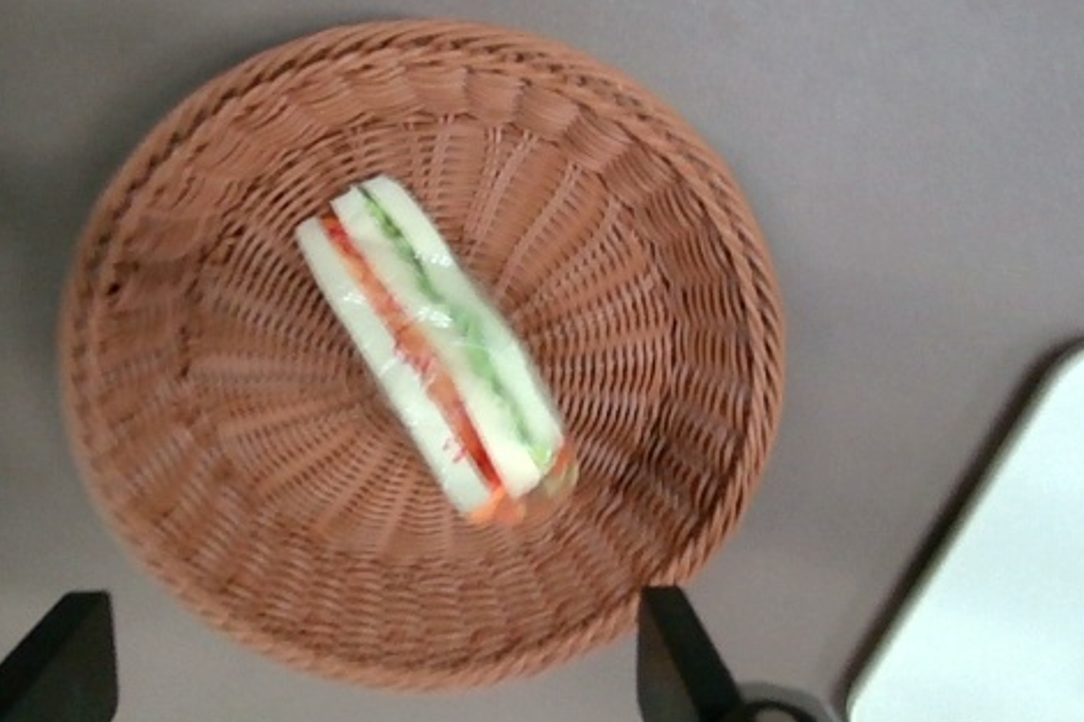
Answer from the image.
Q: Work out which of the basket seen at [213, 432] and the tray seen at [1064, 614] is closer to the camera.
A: the basket
